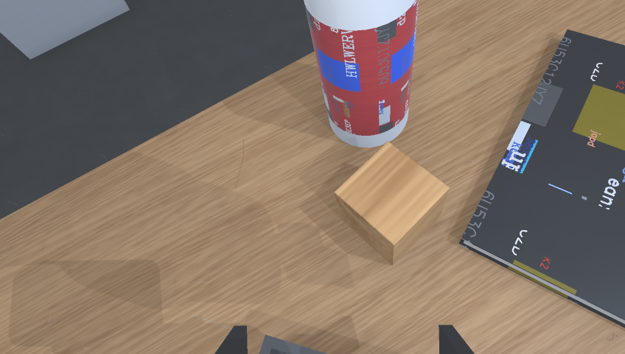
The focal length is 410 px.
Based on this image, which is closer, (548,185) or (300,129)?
(548,185)

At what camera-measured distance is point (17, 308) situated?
25.7 centimetres

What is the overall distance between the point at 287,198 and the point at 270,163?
0.030 metres

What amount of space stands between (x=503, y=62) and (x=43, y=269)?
1.114ft

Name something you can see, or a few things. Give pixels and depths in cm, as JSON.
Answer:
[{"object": "bottle", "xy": [365, 65], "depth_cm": 19.8}, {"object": "block", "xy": [390, 201], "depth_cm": 20.6}]

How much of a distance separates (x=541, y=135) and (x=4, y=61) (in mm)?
1670

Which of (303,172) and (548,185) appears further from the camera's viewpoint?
(303,172)

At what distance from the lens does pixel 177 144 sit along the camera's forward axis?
29.4cm

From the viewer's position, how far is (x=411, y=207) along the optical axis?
203 mm

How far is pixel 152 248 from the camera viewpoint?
0.261m

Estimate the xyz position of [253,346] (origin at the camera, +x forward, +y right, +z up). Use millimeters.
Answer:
(225, -32, -94)

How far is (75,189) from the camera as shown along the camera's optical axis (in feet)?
0.955

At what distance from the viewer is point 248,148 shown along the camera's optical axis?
28.3 cm

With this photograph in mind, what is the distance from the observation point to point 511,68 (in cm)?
27.9

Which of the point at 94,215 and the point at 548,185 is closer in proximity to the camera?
the point at 548,185

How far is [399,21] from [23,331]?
0.918 feet

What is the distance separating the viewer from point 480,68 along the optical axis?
0.927ft

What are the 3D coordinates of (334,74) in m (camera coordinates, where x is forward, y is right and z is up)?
(0.212, 0.012, 0.053)
